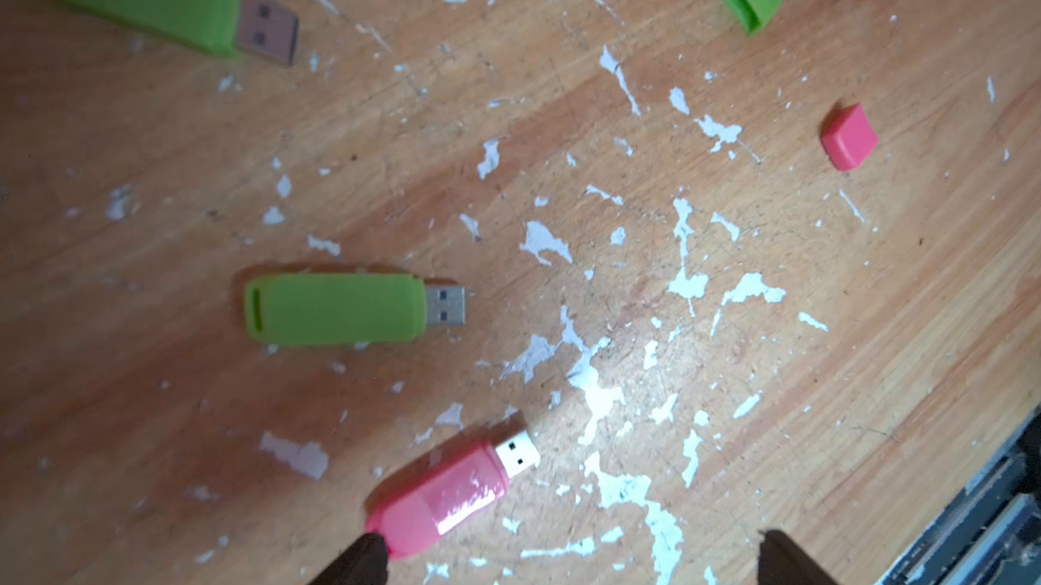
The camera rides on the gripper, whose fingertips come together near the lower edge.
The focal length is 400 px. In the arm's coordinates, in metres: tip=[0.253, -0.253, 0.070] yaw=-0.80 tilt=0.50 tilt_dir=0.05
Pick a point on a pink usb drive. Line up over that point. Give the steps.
Pink usb drive: at (455, 489)
Spot straight below the gripper: (527, 467)
Gap right in the image ~ -0.023 m
Gap up in the image ~ -0.001 m
Image right, in the arm's axes = (cos(yaw), sin(yaw)) = (cos(-0.80), sin(-0.80)) = (0.697, -0.717)
Image up, in the arm's axes = (-sin(yaw), cos(yaw)) = (0.717, 0.697)
Move = gap right * image right + gap up * image up = -0.023 * (0.697, -0.717) + (-0.001) * (0.717, 0.697) = (-0.017, 0.016) m
New position = tip + move = (0.253, -0.253) + (-0.017, 0.016) = (0.236, -0.237) m
Distance to move = sqrt((-0.017)**2 + 0.016**2) = 0.023 m
Lined up before moving (within 0.02 m)? 0.023 >= 0.02, so no
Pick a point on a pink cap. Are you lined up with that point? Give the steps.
Pink cap: at (848, 139)
Spot straight below the gripper: (527, 467)
Gap right in the image ~ 0.132 m
Gap up in the image ~ 0.113 m
Image right, in the arm's axes = (cos(yaw), sin(yaw)) = (cos(-0.80), sin(-0.80)) = (0.697, -0.717)
Image up, in the arm's axes = (-sin(yaw), cos(yaw)) = (0.717, 0.697)
Move = gap right * image right + gap up * image up = 0.132 * (0.697, -0.717) + 0.113 * (0.717, 0.697) = (0.173, -0.016) m
New position = tip + move = (0.253, -0.253) + (0.173, -0.016) = (0.426, -0.269) m
Distance to move = sqrt(0.173**2 + (-0.016)**2) = 0.174 m
Lined up (within 0.02 m)? 0.174 >= 0.02, so no
